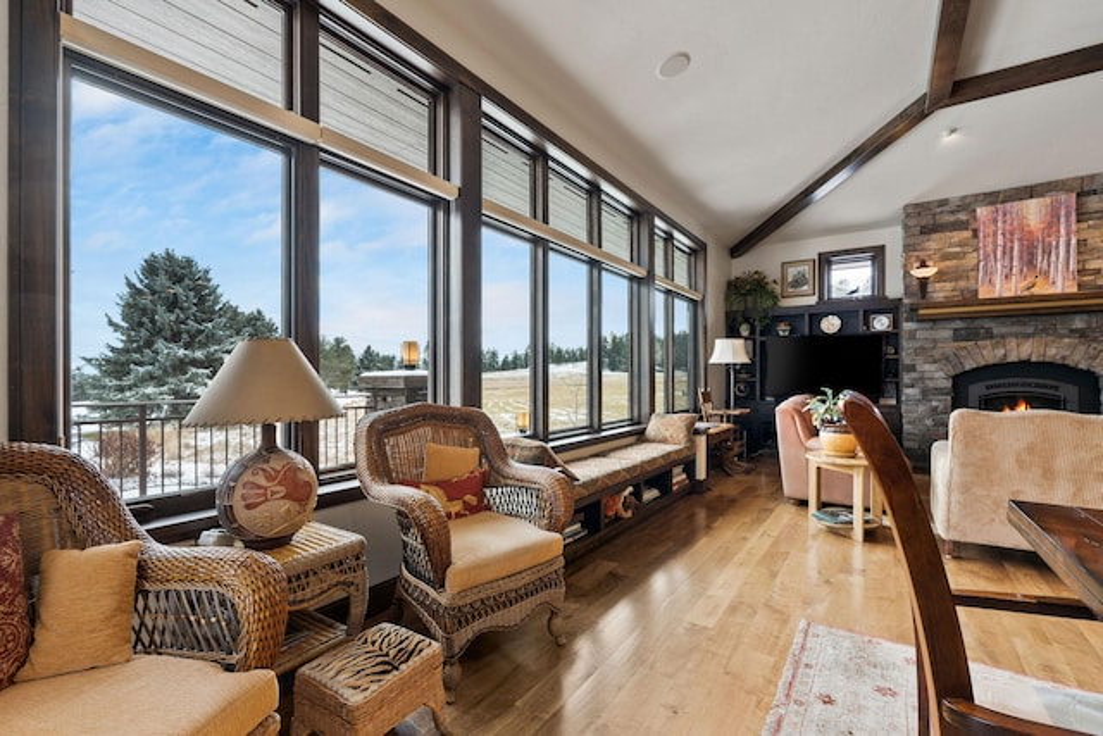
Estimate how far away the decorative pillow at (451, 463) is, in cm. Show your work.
Edge pixels: (423, 462), (480, 462)
Actual span ≈ 26.6 cm
Apparent span = 480 - 423 = 57 px
Focal length ≈ 520 px
Distance from the camera = focal length · actual span / apparent span = 520 · 26.6 / 57 = 242.7 cm
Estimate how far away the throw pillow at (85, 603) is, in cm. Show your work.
Edge pixels: (77, 550), (77, 672)
Actual span ≈ 28.1 cm
Apparent span = 672 - 550 = 122 px
Distance from the camera = focal length · actual span / apparent span = 520 · 28.1 / 122 = 119.8 cm
